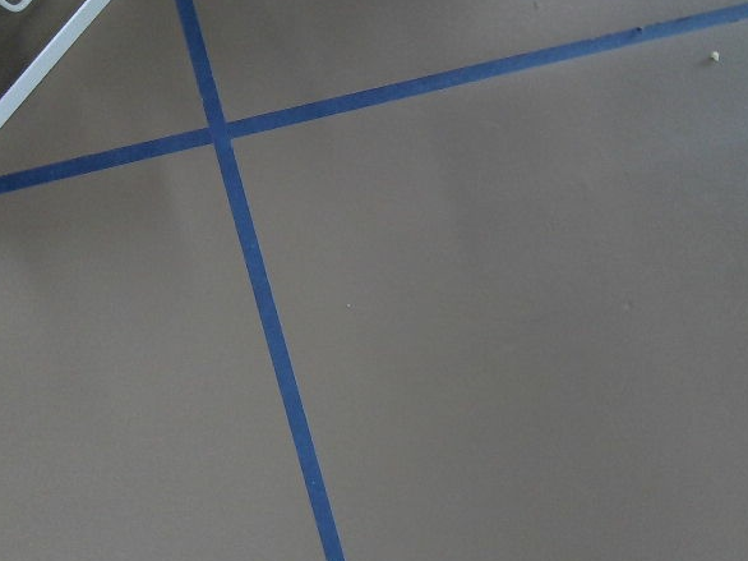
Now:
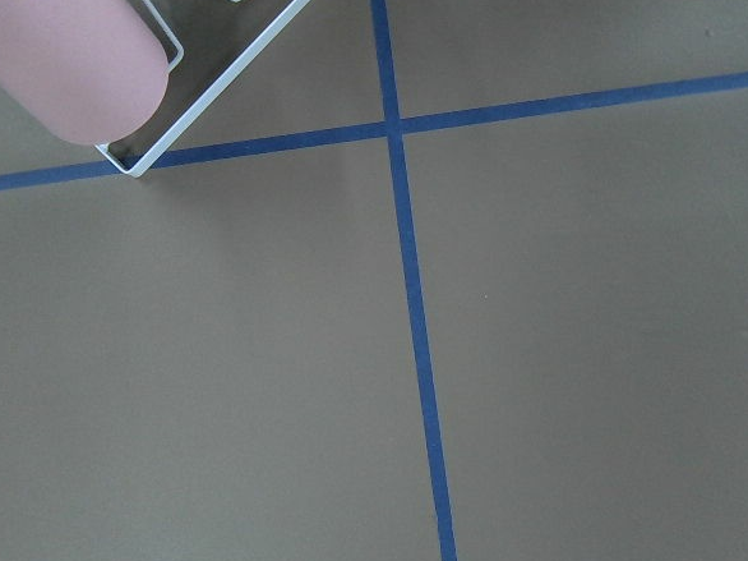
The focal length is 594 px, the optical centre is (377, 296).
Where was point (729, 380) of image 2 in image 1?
[616, 358]
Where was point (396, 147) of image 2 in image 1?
[225, 154]
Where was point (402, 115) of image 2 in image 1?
[228, 118]
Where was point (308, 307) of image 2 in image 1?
[145, 347]
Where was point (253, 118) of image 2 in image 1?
[54, 139]
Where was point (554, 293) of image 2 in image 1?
[422, 292]
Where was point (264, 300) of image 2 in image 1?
[92, 347]
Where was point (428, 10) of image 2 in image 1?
[241, 4]
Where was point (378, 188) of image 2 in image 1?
[211, 201]
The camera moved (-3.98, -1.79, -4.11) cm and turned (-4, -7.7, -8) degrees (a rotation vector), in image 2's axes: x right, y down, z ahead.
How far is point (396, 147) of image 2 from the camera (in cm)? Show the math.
In image 1: (225, 154)
Lens distortion: small
Without the rotation = (225, 154) rotated by (4, 7.7, 8) degrees = (329, 99)
Disparity in x = 329 − 396 = -67 px
Pixels from centre = 329 − 377 = -48 px
Depth = (focal length × move right − pixels from centre × move ahead) / disparity = (594 × (-3.98) − (-48) × (-4.11)) / (-67) = (-2364.12 − 197.28) / (-67) = -2561.4 / (-67) = 38.2 cm
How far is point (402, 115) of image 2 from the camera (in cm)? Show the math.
In image 1: (228, 118)
Lens distortion: small
Without the rotation = (228, 118) rotated by (4, 7.7, 8) degrees = (337, 63)
Disparity in x = 337 − 402 = -65 px
Pixels from centre = 337 − 377 = -40 px
Depth = (focal length × move right − pixels from centre × move ahead) / disparity = (594 × (-3.98) − (-40) × (-4.11)) / (-65) = (-2364.12 − 164.4) / (-65) = -2528.52 / (-65) = 38.9 cm
